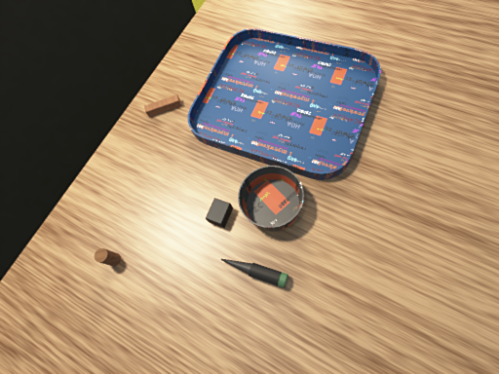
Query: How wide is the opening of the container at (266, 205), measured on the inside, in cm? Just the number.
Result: 8
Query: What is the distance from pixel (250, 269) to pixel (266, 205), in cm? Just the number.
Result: 9
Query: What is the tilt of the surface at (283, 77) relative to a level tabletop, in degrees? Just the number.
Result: 0
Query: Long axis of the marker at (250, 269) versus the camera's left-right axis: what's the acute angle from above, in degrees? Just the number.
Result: 19
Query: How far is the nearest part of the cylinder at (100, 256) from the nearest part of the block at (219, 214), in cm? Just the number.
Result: 13
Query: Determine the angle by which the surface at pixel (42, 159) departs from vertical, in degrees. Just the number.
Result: 0
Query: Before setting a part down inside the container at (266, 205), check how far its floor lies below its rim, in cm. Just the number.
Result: 3
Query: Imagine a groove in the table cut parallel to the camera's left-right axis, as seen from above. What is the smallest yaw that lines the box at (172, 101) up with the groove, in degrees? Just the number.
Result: 17
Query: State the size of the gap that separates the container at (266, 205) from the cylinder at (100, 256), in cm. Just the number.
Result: 18
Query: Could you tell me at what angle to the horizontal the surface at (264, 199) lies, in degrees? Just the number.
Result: 0
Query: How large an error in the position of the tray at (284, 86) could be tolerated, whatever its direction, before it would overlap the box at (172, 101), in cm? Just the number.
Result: 3
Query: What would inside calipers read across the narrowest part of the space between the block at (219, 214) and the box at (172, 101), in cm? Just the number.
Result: 18
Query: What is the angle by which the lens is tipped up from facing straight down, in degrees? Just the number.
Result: 24
